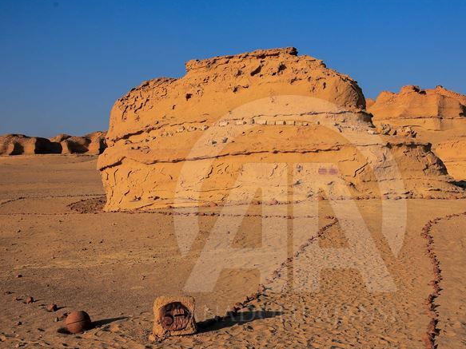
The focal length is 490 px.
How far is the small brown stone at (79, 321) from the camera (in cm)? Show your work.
Edge pixels: (64, 321), (91, 321)
Actual span ~ 31.2 cm
Span in pixels = 91 - 64 = 27 px
Depth = focal length * actual span / span in pixels = 490 * 31.2 / 27 = 566.2 cm
